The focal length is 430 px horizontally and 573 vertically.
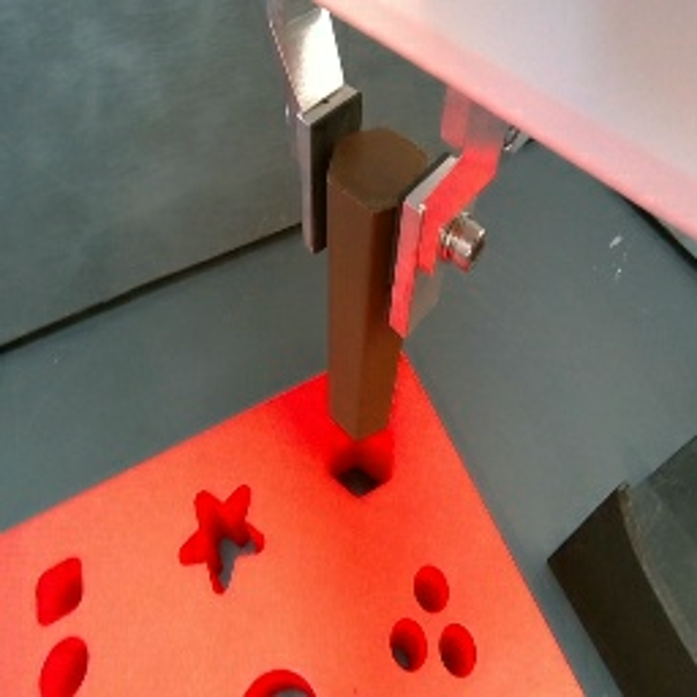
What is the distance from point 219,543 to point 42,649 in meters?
0.079

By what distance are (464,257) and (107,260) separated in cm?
28.2

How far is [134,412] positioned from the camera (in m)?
0.276

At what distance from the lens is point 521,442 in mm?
269

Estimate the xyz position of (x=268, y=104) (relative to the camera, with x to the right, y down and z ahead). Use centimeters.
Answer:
(-5.6, -14.4, 33.0)

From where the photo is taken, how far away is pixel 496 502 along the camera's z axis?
0.824 ft

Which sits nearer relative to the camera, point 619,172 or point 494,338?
point 619,172

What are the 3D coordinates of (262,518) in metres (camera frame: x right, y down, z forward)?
(-0.035, 0.057, 0.195)

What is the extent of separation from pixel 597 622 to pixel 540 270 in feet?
0.658

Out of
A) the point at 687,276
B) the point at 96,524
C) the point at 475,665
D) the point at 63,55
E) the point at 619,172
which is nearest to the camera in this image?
the point at 619,172

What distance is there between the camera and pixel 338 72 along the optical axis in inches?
5.13

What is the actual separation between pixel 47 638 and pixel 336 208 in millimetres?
173

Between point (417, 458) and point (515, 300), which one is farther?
point (515, 300)

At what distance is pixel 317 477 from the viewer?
20.4cm

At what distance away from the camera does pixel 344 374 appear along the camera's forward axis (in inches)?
6.64

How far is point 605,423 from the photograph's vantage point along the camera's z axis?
27.6 centimetres

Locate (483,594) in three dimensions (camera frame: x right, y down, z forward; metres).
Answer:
(0.061, 0.078, 0.181)

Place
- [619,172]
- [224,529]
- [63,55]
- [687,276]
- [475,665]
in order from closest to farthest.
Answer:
[619,172] → [475,665] → [224,529] → [63,55] → [687,276]

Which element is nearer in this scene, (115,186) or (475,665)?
(475,665)

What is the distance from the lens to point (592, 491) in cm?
25.5

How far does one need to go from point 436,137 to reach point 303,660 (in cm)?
34.2

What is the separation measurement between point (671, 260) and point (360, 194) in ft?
1.151

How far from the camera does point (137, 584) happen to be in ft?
0.593
